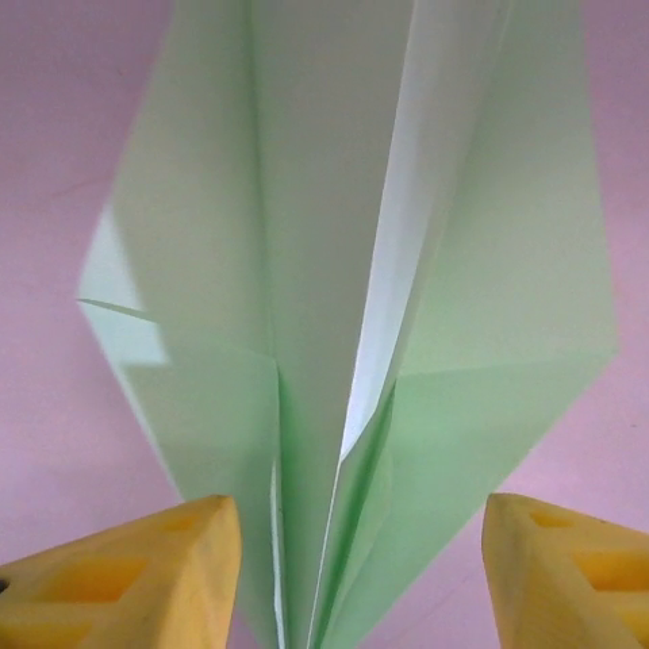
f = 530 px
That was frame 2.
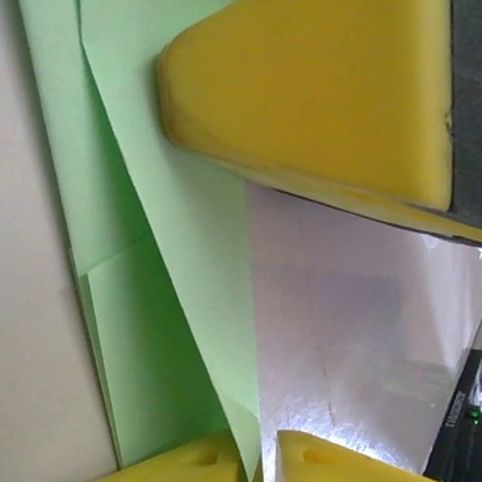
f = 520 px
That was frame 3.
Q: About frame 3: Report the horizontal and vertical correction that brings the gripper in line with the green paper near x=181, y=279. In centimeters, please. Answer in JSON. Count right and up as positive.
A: {"right_cm": -1.2, "up_cm": 3.5}
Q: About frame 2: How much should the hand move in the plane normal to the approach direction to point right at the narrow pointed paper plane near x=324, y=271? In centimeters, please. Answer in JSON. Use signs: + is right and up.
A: {"right_cm": -0.9, "up_cm": 2.5}
